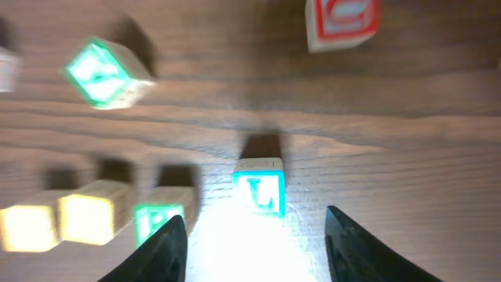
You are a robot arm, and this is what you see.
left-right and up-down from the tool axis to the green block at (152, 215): 59 mm left / 36 mm down
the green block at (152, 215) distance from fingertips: 86 mm
